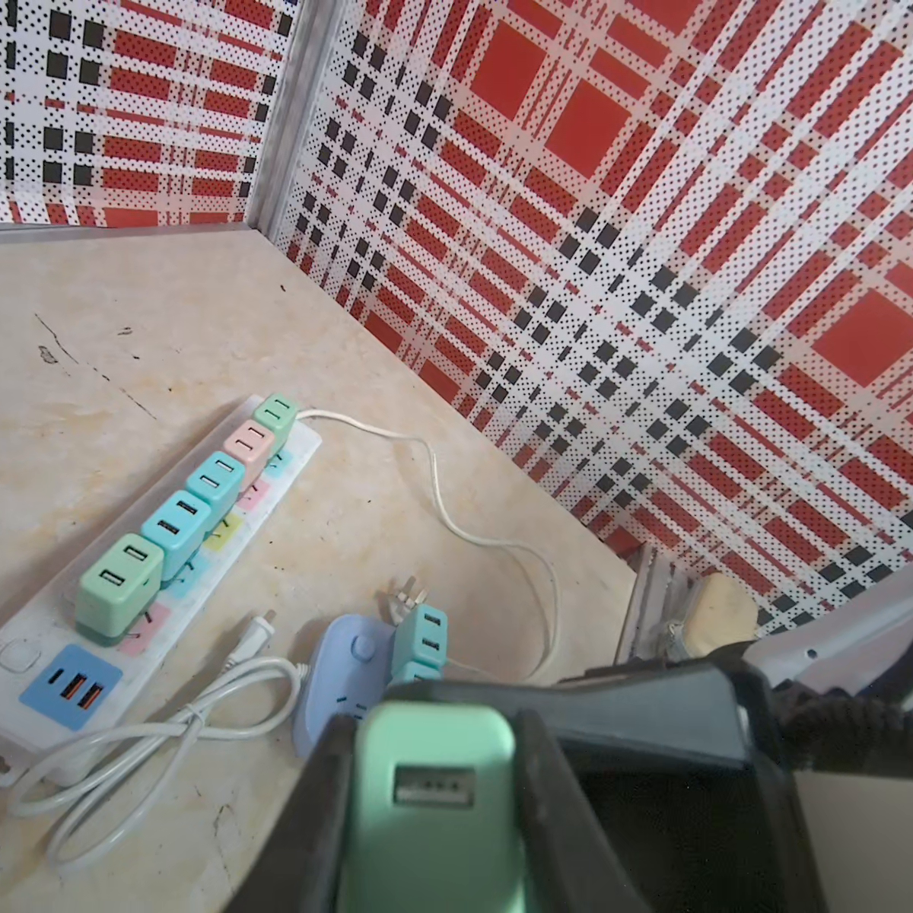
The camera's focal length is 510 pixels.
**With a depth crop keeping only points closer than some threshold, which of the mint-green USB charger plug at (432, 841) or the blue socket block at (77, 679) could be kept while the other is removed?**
The mint-green USB charger plug.

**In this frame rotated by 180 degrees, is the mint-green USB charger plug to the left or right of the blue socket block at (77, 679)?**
Left.

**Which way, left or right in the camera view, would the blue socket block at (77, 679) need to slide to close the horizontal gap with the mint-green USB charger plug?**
Right.

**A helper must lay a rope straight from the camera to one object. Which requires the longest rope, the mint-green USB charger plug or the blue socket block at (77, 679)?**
The blue socket block.

